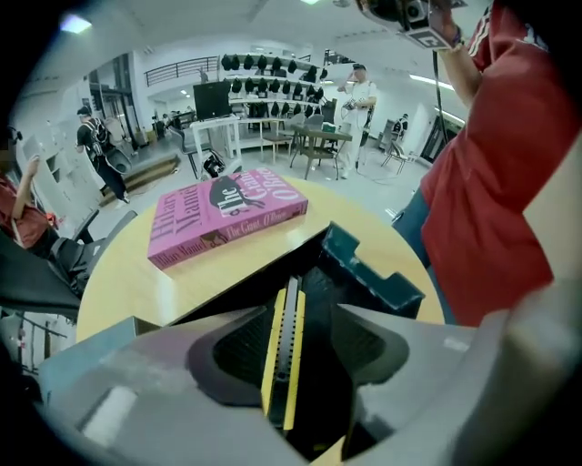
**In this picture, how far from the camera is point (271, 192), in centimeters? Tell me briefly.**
Its depth is about 23 cm.

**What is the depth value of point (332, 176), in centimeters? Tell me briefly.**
It's 198 cm away.

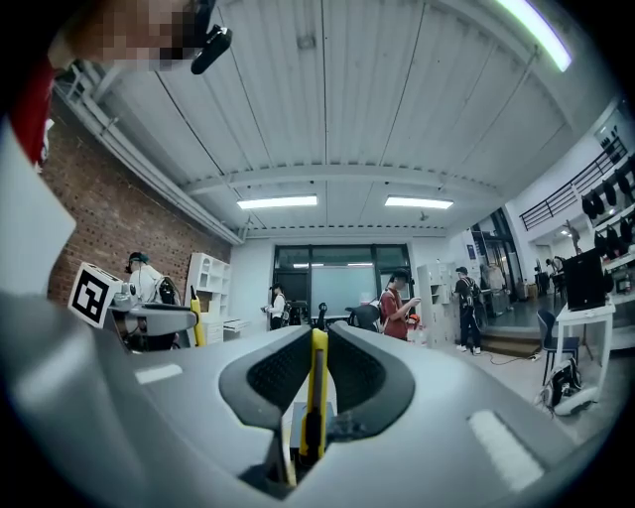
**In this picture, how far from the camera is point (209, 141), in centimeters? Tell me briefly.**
Its depth is about 131 cm.

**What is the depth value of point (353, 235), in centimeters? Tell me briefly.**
It's 349 cm away.

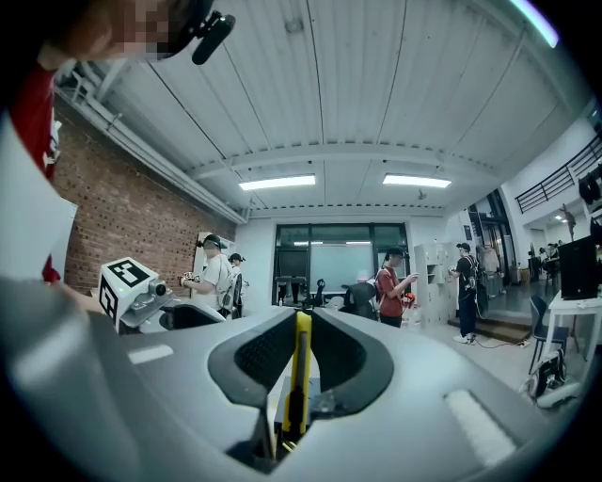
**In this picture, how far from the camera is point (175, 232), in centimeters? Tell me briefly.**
Its depth is about 200 cm.

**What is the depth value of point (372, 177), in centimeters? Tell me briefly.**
It's 226 cm away.

